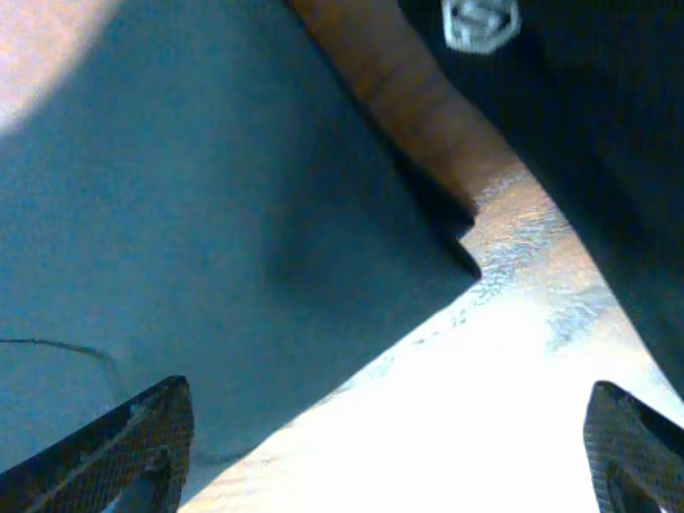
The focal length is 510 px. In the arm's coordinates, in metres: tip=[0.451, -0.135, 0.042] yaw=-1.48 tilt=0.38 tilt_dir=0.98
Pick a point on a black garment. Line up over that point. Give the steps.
Black garment: pixel (681, 95)
Spot straight below the gripper: (443, 326)
Offset right in the image ≈ 0.050 m
Offset up in the image ≈ 0.061 m
Image right, in the arm's axes = (cos(yaw), sin(yaw)) = (cos(-1.48), sin(-1.48)) = (0.091, -0.996)
Image up, in the arm's axes = (-sin(yaw), cos(yaw)) = (0.996, 0.091)
Move = offset right × image right + offset up × image up = 0.050 × (0.091, -0.996) + 0.061 × (0.996, 0.091) = (0.065, -0.044) m
Target = tip + move = (0.451, -0.135) + (0.065, -0.044) = (0.516, -0.179) m
Distance to move = √(0.065² + (-0.044)²) = 0.078 m
Lined up before moving (within 0.02 m)? 0.078 ≥ 0.02, so no
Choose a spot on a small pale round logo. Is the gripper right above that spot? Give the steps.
Small pale round logo: pixel (481, 19)
Spot straight below the gripper: (443, 326)
Offset right in the image ≈ 0.010 m
Offset up in the image ≈ 0.077 m
Image right, in the arm's axes = (cos(yaw), sin(yaw)) = (cos(-1.48), sin(-1.48)) = (0.091, -0.996)
Image up, in the arm's axes = (-sin(yaw), cos(yaw)) = (0.996, 0.091)
Move = offset right × image right + offset up × image up = 0.010 × (0.091, -0.996) + 0.077 × (0.996, 0.091) = (0.078, -0.003) m
Target = tip + move = (0.451, -0.135) + (0.078, -0.003) = (0.529, -0.138) m
Distance to move = √(0.078² + (-0.003)²) = 0.078 m
Lined up (within 0.02 m)? 0.078 ≥ 0.02, so no
